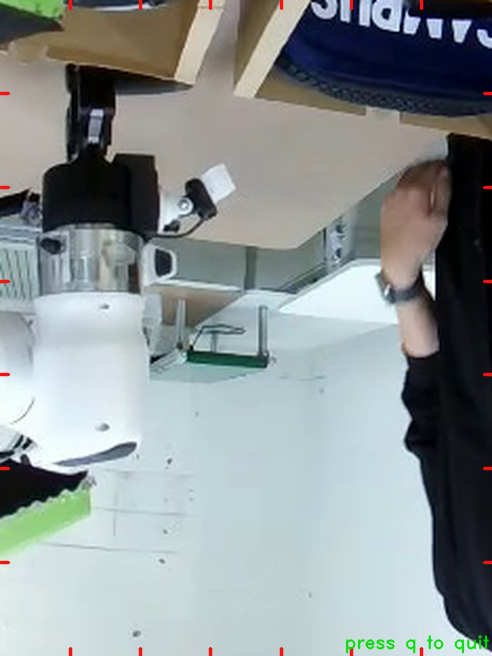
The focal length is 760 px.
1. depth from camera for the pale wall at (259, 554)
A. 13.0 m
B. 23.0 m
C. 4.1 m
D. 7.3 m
C
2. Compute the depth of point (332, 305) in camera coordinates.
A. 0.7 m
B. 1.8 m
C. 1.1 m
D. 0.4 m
B
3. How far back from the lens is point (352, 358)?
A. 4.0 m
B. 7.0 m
A
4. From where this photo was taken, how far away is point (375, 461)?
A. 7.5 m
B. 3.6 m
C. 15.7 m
B
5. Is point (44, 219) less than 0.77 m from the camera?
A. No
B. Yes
B
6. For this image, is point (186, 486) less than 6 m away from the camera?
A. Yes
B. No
A
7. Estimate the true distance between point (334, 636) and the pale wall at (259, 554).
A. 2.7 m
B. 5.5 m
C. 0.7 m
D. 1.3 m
C
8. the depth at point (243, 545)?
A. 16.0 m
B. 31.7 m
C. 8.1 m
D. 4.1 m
D
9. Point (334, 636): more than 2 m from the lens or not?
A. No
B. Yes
B
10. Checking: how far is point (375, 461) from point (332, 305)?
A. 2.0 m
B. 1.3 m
A
